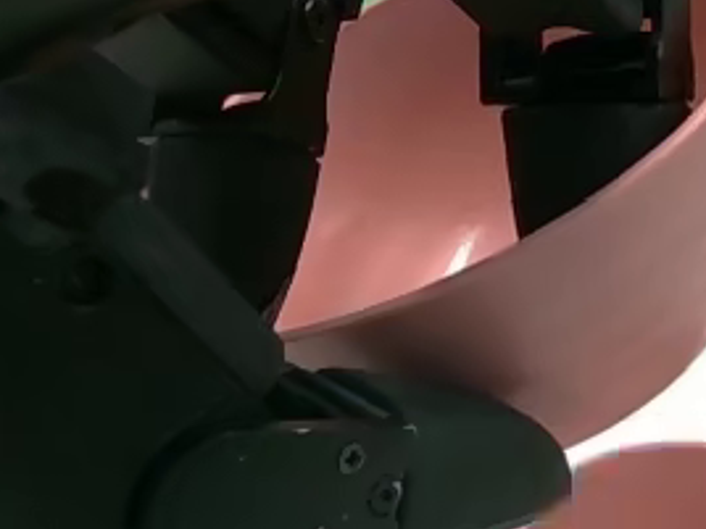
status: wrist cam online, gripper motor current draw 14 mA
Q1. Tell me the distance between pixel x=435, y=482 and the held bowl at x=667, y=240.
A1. ~4.3 cm

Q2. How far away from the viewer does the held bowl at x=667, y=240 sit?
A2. Maybe 12.8 cm.

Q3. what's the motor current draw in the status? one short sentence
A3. The gripper motor current draw is 14 mA.

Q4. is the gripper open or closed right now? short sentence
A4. The gripper is open.

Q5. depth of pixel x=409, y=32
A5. It's roughly 23.5 cm from the lens.

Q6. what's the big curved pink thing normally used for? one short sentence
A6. It's normally used for holding food.

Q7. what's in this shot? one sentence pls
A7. A close-up of black gripper parts over a pink bowl, with part of another pink object at the bottom right.

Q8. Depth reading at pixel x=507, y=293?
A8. It's 12.5 cm away.

